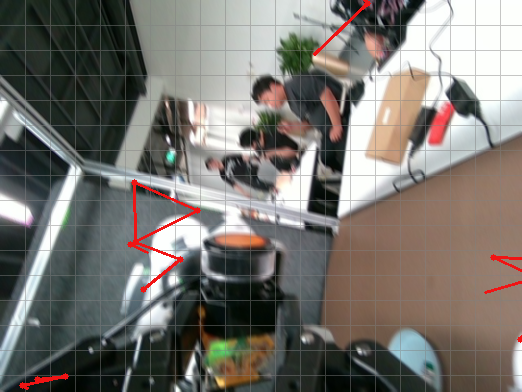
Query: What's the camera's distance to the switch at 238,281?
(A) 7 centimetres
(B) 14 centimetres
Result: B
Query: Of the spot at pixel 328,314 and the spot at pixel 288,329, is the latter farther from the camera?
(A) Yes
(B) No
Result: B
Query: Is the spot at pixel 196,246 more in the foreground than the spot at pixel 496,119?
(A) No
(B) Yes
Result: B
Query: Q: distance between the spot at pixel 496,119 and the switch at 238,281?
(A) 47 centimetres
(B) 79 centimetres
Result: B
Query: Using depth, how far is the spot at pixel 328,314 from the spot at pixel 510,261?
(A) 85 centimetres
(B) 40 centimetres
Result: A
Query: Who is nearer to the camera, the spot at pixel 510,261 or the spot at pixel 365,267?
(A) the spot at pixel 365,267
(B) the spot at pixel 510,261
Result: B
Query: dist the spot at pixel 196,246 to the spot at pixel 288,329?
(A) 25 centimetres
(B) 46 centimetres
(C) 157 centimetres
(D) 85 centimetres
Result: A
